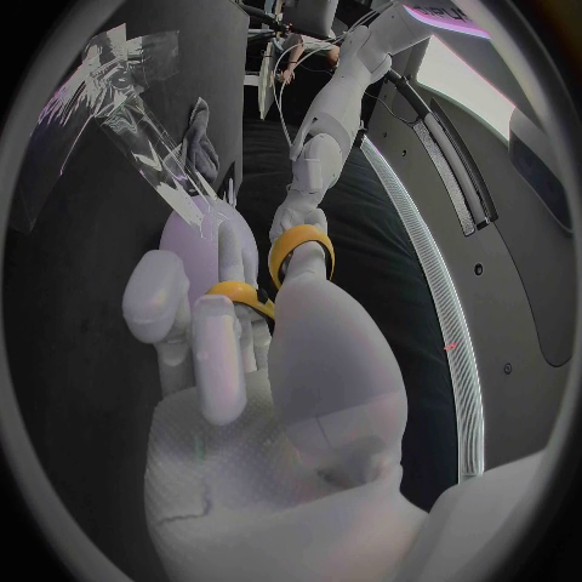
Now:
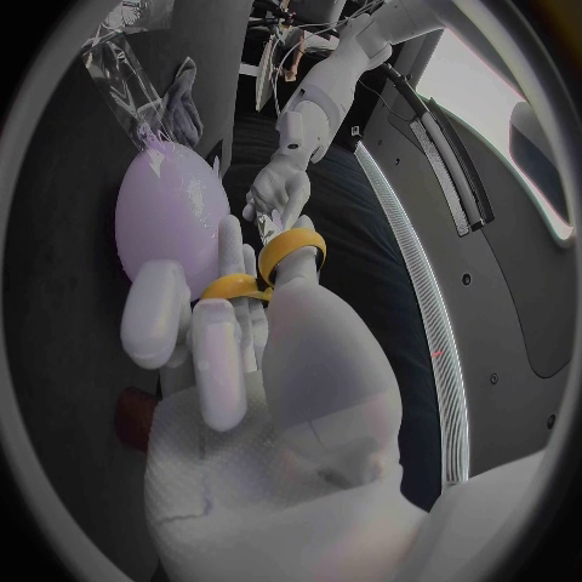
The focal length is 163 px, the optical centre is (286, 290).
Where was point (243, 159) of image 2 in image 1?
[252, 168]
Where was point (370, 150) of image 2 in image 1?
[376, 144]
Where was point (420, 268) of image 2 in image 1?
[432, 261]
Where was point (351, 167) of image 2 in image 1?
[358, 163]
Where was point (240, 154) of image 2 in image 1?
[249, 164]
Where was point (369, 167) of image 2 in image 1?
[376, 162]
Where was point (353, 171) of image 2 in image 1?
[361, 167]
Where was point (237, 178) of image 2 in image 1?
[247, 189]
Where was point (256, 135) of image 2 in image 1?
[262, 142]
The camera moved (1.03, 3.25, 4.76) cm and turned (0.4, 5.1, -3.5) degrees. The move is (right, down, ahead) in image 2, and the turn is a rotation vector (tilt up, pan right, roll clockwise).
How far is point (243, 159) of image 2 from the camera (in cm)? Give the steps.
Match in image 1: (252, 168)
Lens distortion: too large to triangulate
Depth by eye ≈ 128.4 cm
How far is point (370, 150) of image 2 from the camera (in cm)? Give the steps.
Match in image 1: (376, 144)
Lens distortion: too large to triangulate
Depth by eye ≈ 193.3 cm
